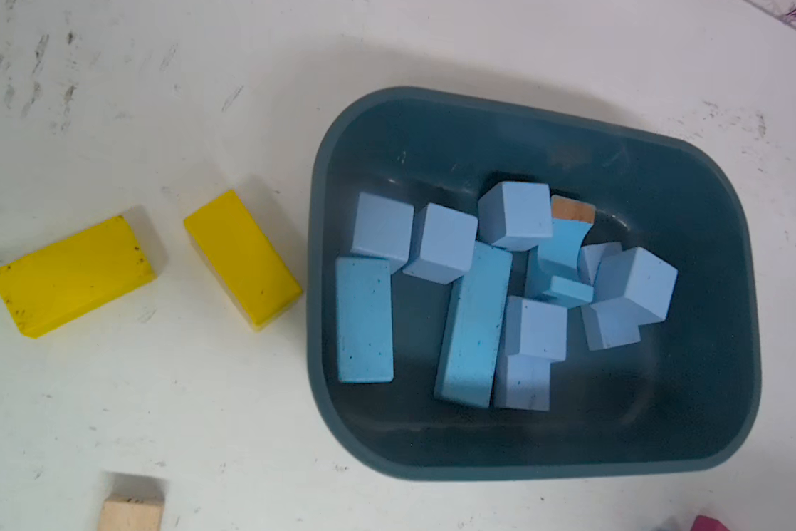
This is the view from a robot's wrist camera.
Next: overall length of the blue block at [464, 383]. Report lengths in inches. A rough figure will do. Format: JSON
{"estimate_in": 3}
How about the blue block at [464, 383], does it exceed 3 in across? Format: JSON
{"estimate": false}
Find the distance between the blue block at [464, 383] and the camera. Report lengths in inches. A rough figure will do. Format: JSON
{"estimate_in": 10}
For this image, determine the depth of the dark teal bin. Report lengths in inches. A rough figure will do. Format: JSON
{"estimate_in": 12}
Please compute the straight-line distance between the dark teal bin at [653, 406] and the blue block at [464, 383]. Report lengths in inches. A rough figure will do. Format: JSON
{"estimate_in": 5}
